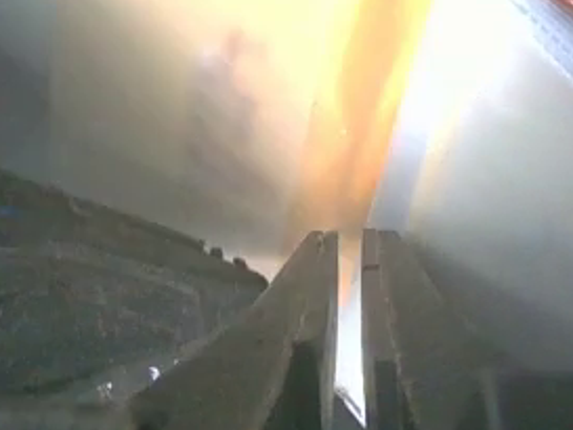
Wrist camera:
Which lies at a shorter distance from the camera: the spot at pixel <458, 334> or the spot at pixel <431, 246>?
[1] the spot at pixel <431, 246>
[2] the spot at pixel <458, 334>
2
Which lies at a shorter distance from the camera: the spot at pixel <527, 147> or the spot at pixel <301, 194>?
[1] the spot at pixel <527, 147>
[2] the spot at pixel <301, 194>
1
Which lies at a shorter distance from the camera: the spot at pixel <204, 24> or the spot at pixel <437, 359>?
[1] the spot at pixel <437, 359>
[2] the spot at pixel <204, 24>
1
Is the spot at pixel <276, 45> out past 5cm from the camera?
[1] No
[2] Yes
2
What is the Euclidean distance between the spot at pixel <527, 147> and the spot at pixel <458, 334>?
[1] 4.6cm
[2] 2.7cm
2
